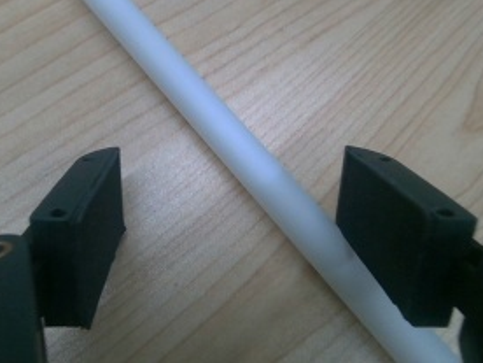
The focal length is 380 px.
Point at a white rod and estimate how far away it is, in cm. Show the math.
Pixel: (240, 153)
Opposite edges: (231, 169), (260, 142)
Apparent size = sqrt((260 - 231)**2 + (169 - 142)**2) = 40 px
Real size ~ 1.2 cm
Distance from the camera = focal length * real size / apparent size = 380 * 1.2 / 40 = 11.4 cm
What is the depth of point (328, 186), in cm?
12.0
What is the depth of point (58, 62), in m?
0.13
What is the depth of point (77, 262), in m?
0.07
